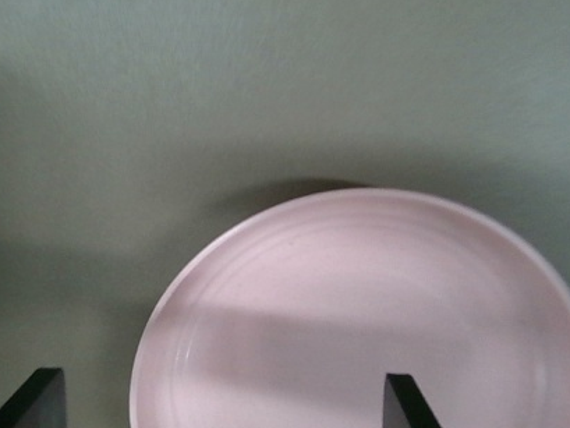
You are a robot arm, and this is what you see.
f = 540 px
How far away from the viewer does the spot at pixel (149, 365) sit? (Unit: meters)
0.240 meters
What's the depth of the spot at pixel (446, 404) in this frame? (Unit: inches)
10.0 inches
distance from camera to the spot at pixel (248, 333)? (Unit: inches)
9.7 inches
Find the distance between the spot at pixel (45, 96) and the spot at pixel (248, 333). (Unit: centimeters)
13.8 centimeters
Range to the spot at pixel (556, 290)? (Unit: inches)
9.3 inches
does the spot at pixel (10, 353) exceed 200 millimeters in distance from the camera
Yes
